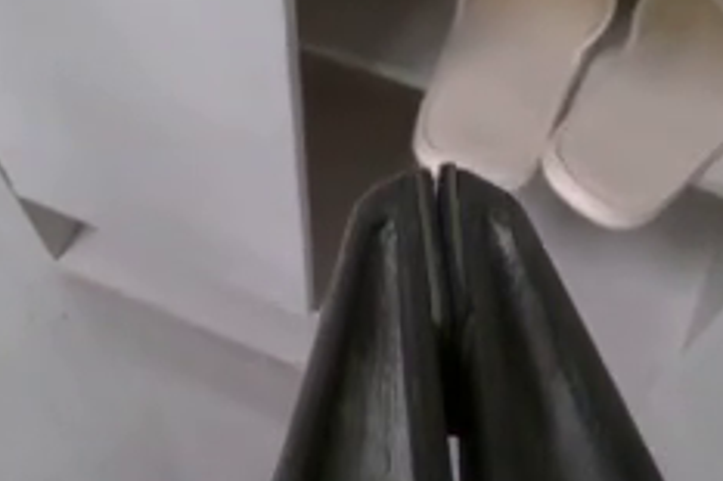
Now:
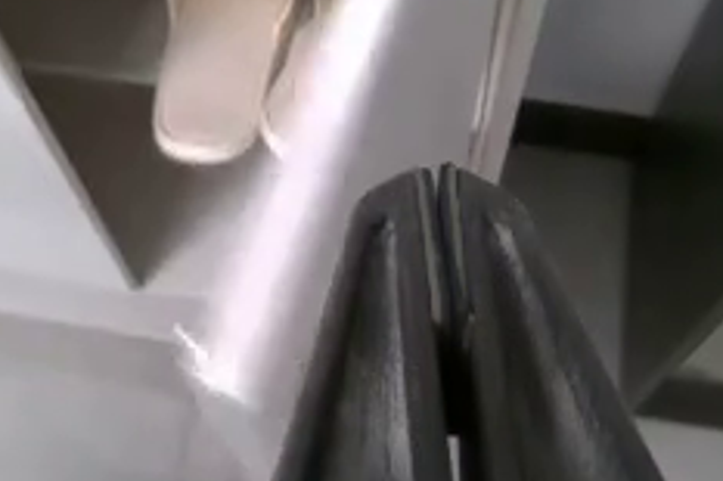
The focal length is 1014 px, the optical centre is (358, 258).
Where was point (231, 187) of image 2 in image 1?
hidden
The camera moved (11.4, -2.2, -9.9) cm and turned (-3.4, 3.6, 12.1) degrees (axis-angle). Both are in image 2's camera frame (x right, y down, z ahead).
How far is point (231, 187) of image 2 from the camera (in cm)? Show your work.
In image 1: hidden, so can't triangulate
Depth by eye ≈ 94.4 cm
